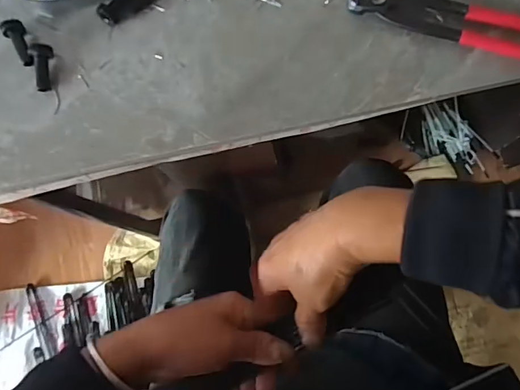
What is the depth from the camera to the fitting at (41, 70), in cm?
36.1
